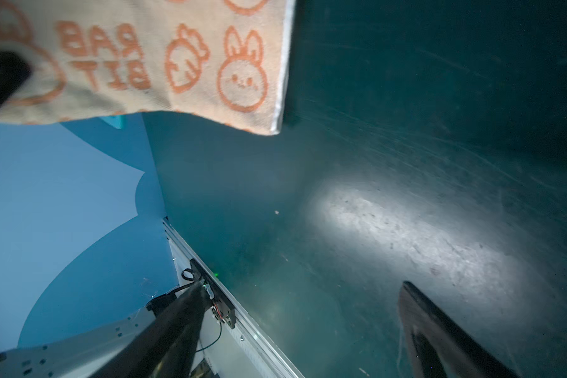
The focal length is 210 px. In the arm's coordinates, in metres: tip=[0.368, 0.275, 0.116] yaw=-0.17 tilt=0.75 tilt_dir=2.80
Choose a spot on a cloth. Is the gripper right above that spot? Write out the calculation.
Cloth: pixel (119, 57)
Going straight down, the gripper lands at: (381, 210)
Error right in the image ≈ -0.225 m
Error up in the image ≈ 0.111 m
Image right, in the arm's axes = (cos(yaw), sin(yaw)) = (cos(-0.17), sin(-0.17)) = (0.986, -0.169)
Image up, in the arm's axes = (-sin(yaw), cos(yaw)) = (0.169, 0.986)
Move = error right · image right + error up · image up = -0.225 · (0.986, -0.169) + 0.111 · (0.169, 0.986) = (-0.203, 0.147) m
New position = tip + move = (0.368, 0.275) + (-0.203, 0.147) = (0.165, 0.422) m
Length of the move = √((-0.203)² + 0.147²) = 0.251 m
Lined up (within 0.02 m)? 0.251 ≥ 0.02, so no
